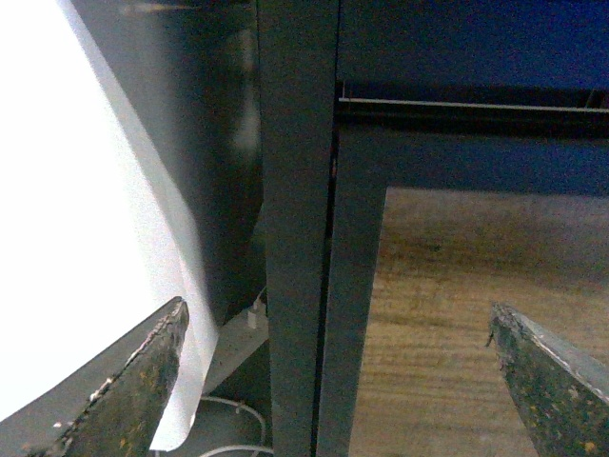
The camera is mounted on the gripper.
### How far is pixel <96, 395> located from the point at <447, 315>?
242mm

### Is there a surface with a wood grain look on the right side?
Yes, there is a brown wood-grain surface on the right.

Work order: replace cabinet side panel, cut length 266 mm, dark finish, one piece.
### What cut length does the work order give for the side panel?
266 mm

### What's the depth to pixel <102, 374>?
70mm

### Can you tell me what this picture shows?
It shows a close view of dark upright panels between a bright white panel on the left and a brown wood-grain surface on the right, with a pale cable low down and two gripper fingers at the lower edges.

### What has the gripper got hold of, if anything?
Nothing that can be seen.

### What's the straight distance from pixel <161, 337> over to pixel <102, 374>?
15mm

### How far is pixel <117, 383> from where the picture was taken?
69mm

